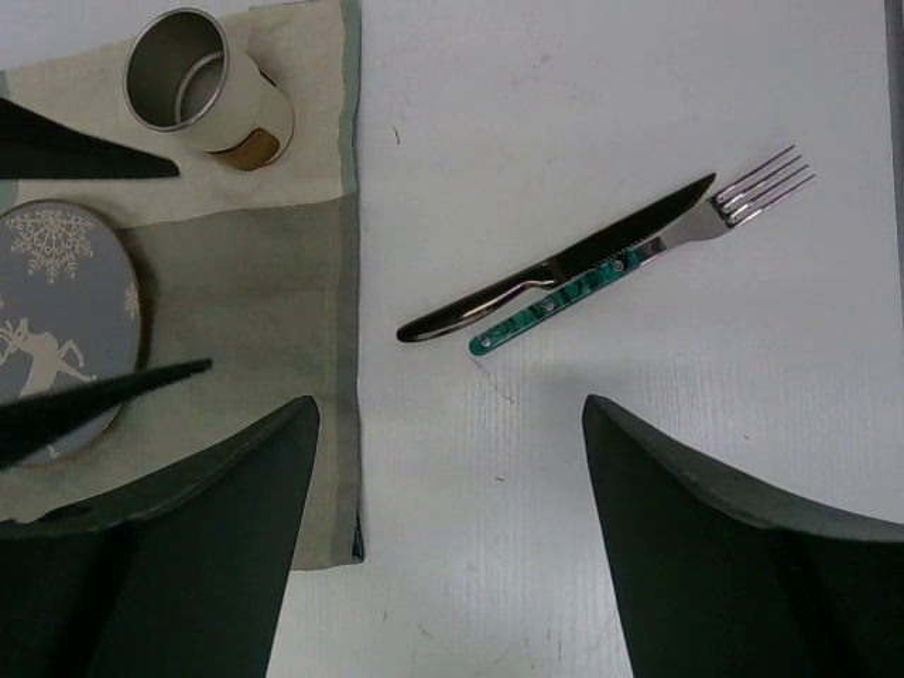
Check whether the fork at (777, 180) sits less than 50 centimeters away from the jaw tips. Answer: yes
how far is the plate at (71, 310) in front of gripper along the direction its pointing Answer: 21.9 centimeters forward.
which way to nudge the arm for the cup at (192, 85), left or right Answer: Left, judging by the image.
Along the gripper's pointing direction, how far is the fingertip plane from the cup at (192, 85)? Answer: 29.5 centimeters ahead.
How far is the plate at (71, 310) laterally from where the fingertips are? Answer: About 30.6 centimeters to the left.
